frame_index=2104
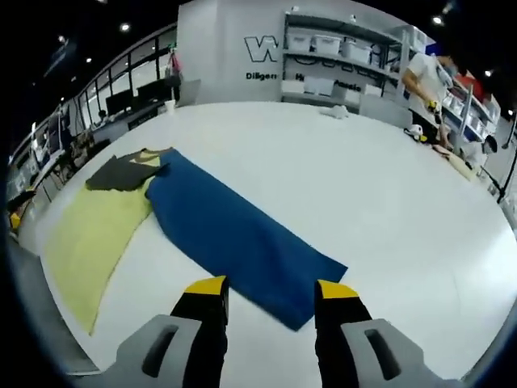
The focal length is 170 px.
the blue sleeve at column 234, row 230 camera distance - 20.5 centimetres
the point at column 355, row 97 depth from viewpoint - 162.8 centimetres
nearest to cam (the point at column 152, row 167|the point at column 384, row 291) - the point at column 384, row 291
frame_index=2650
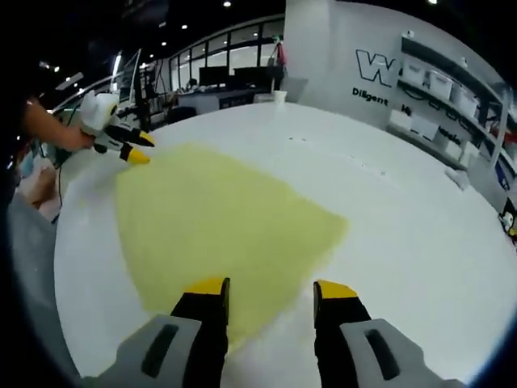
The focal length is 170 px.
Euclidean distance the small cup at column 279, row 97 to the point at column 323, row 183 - 74.1 centimetres
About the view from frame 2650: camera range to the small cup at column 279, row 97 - 78.2 centimetres
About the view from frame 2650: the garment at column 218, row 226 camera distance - 18.0 centimetres
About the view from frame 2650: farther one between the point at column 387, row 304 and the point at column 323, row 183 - the point at column 323, row 183
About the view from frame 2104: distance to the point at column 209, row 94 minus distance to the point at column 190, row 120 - 157.1 centimetres
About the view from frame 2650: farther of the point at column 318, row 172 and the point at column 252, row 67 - the point at column 252, row 67
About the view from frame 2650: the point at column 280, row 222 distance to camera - 18.8 centimetres
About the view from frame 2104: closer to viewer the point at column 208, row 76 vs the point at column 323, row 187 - the point at column 323, row 187
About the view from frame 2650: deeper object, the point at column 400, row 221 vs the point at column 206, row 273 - the point at column 400, row 221
